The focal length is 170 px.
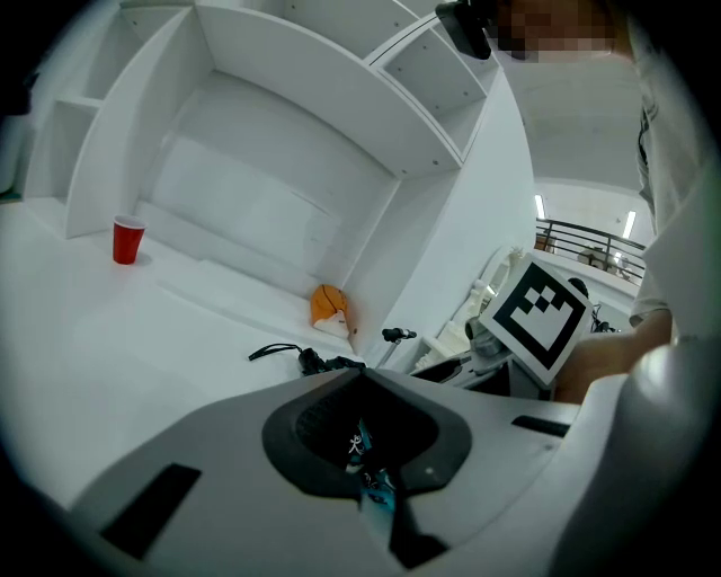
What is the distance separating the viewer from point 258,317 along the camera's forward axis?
0.331m

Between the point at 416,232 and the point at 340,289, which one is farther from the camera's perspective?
the point at 340,289

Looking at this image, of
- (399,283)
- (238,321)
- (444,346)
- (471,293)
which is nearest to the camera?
(238,321)

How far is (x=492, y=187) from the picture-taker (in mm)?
821

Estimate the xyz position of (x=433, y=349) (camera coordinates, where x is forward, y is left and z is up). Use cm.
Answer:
(95.2, -44.4, -38.3)

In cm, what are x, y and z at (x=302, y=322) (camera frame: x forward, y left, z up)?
(41.4, 14.7, -9.1)

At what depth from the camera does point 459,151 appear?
0.350m

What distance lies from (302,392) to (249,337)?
0.855 feet

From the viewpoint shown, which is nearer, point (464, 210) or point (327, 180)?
point (327, 180)

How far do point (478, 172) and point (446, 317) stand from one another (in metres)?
0.893

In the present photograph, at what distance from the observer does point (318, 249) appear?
0.572 metres

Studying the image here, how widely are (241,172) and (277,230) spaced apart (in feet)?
0.705

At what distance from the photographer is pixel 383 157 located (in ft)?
1.678

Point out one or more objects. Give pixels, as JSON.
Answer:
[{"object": "mezzanine railing", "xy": [585, 238]}]

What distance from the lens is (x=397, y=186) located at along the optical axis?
601 millimetres

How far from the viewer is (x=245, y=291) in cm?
39.3

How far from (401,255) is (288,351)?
36.5 centimetres

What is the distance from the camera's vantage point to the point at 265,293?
44.9 cm
